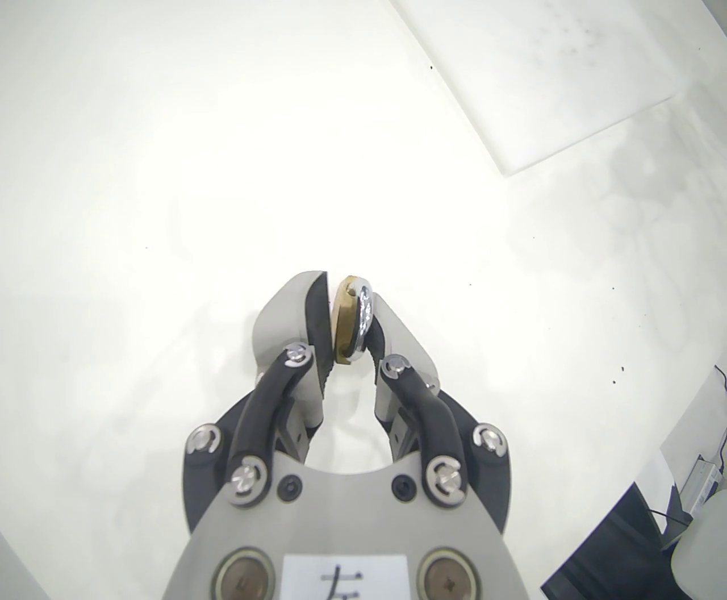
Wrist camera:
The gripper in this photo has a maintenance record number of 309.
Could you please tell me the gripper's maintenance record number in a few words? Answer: Record number 309
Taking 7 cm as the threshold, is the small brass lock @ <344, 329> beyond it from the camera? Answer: yep
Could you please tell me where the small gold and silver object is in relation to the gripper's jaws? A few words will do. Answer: Between the gripper's jaws
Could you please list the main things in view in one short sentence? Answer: A gripper, a small gold and silver object, a white surface and a pale flat board are in view.
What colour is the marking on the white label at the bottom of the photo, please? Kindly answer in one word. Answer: Black
